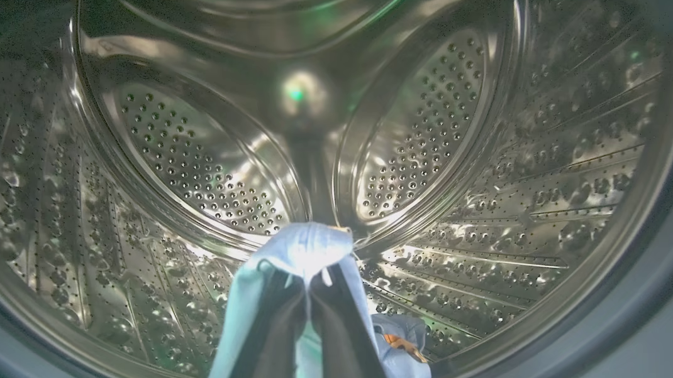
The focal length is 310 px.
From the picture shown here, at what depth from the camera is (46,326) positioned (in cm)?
13.8

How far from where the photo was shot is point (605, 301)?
0.523ft

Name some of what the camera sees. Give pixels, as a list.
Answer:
- washing machine (197, 172)
- clothes (303, 250)

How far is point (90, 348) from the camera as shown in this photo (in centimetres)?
15.6

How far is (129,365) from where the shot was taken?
0.555ft

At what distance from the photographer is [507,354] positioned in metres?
0.191

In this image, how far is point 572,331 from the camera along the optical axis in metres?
0.168

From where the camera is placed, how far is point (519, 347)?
18.8cm

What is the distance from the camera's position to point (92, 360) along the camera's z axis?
6.01 inches

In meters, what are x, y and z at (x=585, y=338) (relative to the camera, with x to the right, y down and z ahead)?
(0.132, 0.079, 0.160)
